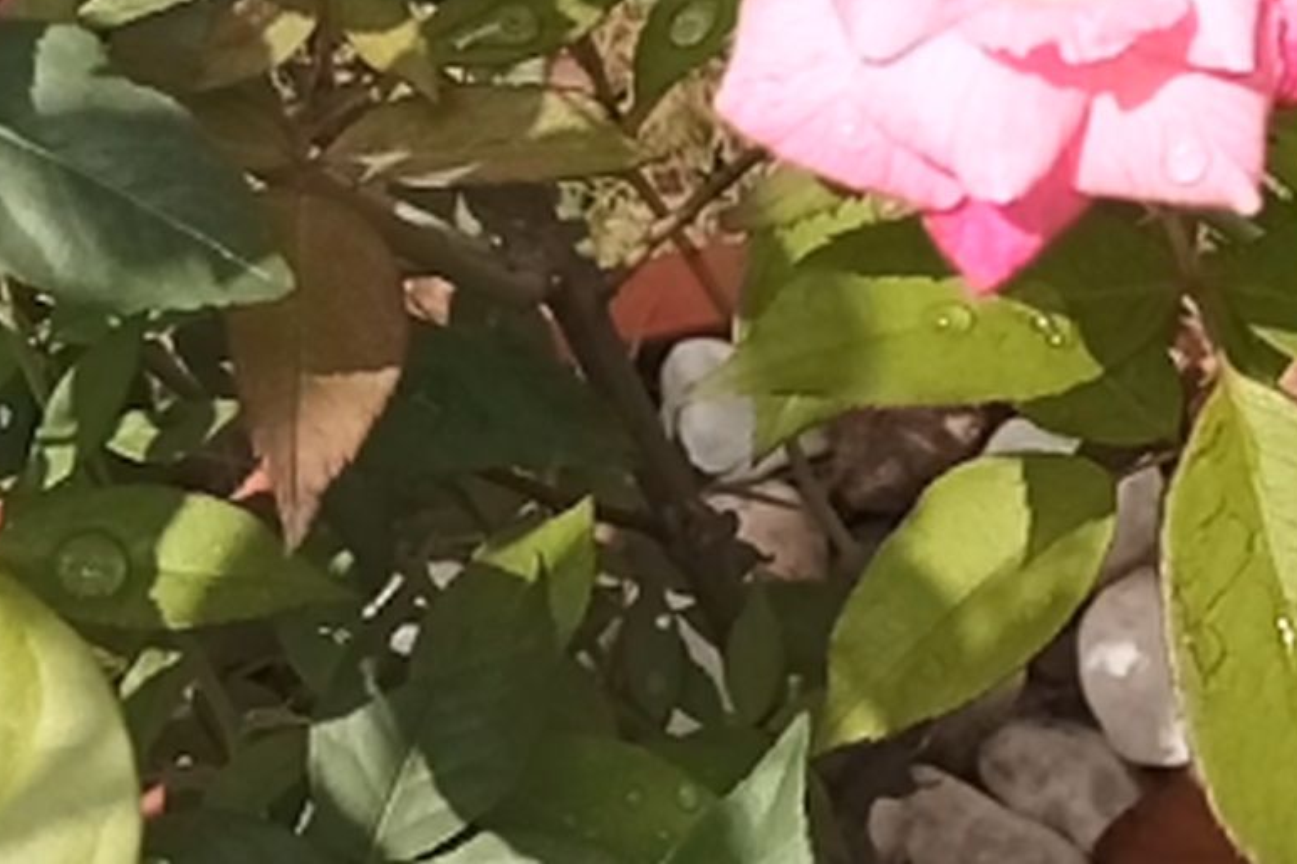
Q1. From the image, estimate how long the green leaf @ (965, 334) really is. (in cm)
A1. 5.1 cm

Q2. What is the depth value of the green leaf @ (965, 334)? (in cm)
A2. 55.8 cm

